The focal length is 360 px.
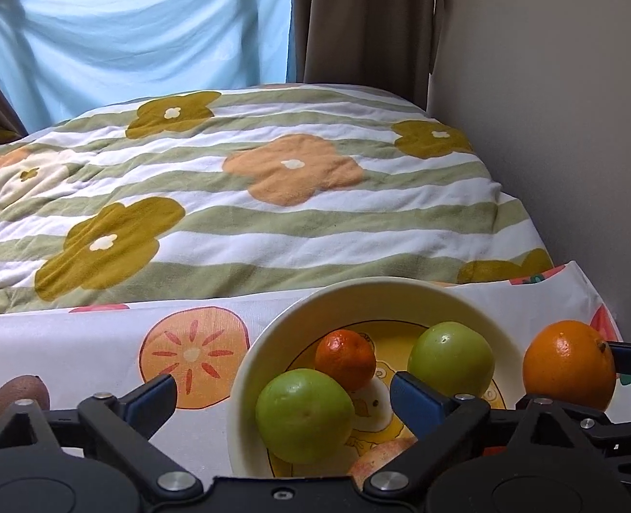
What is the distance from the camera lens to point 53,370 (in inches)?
8.28

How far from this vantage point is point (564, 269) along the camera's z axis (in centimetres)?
29.4

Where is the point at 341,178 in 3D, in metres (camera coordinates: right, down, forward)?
(0.054, -0.159, 0.726)

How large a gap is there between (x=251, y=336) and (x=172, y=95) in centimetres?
105.6

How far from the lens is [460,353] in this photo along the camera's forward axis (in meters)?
0.19

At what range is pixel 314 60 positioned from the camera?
1.19m

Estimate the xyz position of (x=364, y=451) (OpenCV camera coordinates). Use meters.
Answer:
(0.031, 0.114, 0.189)

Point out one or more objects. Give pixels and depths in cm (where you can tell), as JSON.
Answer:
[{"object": "brown fruit", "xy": [15, 394]}, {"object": "mandarin", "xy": [345, 359], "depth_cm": 20.0}, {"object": "bowl", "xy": [386, 294], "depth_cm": 24.8}, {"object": "cloth", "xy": [87, 347], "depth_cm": 22.8}]

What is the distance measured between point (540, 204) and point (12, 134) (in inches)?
74.39

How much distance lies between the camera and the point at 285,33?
48.42 inches

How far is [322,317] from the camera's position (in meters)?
0.23

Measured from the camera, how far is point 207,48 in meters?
1.19

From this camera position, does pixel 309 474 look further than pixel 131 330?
No

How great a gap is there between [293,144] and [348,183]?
0.613 feet

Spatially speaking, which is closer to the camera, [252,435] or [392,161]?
[252,435]

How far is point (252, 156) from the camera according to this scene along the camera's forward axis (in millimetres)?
766

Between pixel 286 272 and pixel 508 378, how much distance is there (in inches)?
14.77

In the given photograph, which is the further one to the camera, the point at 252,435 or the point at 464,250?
the point at 464,250
